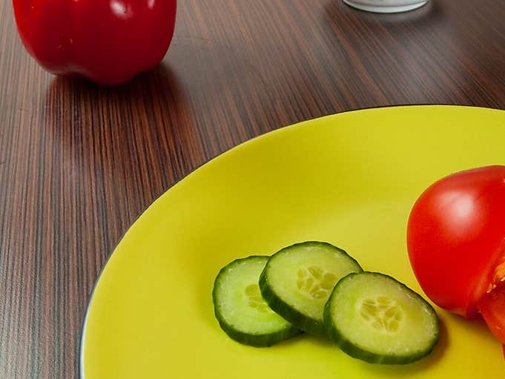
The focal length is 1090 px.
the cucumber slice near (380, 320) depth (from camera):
414 mm
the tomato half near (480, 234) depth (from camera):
415 mm
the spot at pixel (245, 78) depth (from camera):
599 mm
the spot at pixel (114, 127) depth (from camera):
559 mm
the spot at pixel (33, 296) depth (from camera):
454 mm
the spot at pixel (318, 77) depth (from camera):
601 mm
